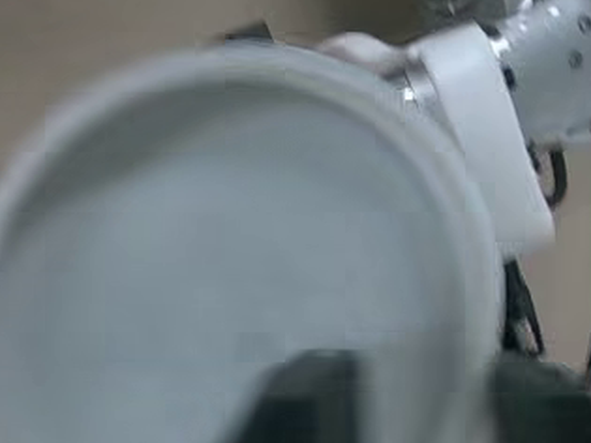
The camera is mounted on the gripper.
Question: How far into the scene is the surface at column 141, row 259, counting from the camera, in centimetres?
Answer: 10.2 centimetres

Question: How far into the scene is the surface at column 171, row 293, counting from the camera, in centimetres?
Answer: 10.3 centimetres

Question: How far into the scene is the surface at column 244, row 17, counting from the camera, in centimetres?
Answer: 23.9 centimetres

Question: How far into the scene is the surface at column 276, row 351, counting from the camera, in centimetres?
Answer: 10.4 centimetres

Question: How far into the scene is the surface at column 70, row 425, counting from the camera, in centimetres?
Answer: 9.7 centimetres

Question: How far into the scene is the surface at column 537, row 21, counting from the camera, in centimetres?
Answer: 21.6 centimetres

